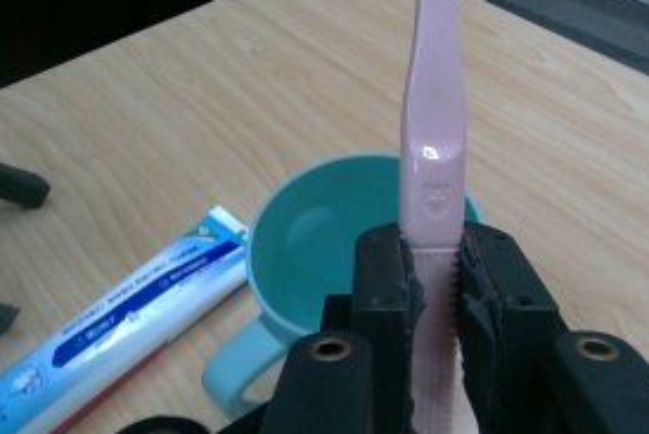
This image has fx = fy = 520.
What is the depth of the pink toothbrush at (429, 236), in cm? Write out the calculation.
True size: about 1.0 cm
Opposite edges: (406, 236), (460, 237)
Apparent size = sqrt((460 - 406)^2 + (237 - 236)^2) = 54 px
Distance from the camera = focal length * true size / apparent size = 520 * 1.0 / 54 = 9.6 cm
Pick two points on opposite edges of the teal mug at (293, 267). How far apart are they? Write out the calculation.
True size: about 10.8 cm
Opposite edges: (211, 396), (366, 155)
Apparent size = sqrt((366 - 211)^2 + (396 - 155)^2) = 287 px
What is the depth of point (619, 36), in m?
1.52
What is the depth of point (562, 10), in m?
1.61
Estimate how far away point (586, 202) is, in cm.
32.3
